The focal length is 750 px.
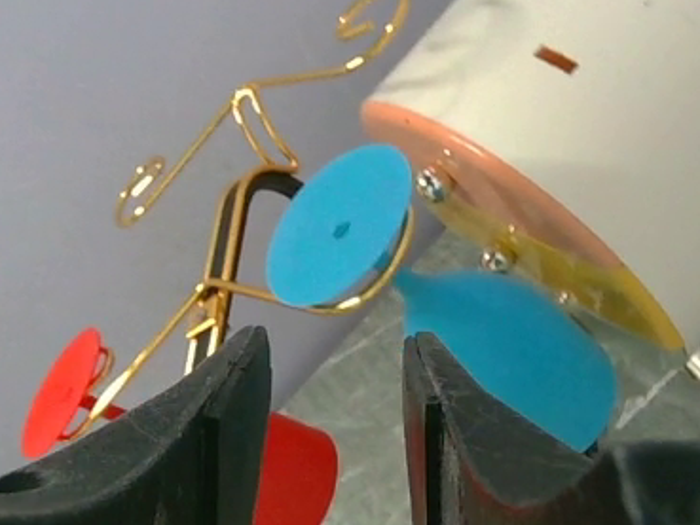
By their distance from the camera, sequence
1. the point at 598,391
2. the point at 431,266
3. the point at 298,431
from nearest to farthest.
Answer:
the point at 598,391
the point at 298,431
the point at 431,266

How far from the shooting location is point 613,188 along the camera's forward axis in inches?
13.24

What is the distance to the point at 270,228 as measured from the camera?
688 millimetres

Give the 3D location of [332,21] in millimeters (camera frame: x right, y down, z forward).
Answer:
(-14, -204, 629)

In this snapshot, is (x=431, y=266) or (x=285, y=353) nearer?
(x=431, y=266)

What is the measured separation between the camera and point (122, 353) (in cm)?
68.6

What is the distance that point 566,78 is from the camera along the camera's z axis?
0.345 metres

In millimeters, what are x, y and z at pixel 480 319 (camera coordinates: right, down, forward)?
(57, 25, 326)

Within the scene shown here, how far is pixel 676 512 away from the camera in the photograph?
0.118ft

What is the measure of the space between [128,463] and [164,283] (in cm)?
61.1

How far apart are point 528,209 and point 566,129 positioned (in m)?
0.041

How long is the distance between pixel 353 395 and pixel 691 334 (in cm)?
35.0

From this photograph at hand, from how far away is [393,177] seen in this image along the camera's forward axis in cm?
28.8

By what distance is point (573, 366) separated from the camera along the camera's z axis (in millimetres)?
345

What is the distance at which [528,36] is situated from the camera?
14.30 inches

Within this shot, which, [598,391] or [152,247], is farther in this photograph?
[152,247]

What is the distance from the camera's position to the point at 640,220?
34.0 cm

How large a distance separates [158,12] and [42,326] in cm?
28.4

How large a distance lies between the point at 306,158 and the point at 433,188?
0.283 metres

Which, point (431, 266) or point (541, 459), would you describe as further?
point (431, 266)

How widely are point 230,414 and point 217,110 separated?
546mm

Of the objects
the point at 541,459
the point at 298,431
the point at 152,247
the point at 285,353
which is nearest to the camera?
the point at 541,459

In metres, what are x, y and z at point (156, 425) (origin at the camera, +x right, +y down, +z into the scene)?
(-0.024, 0.020, 0.092)
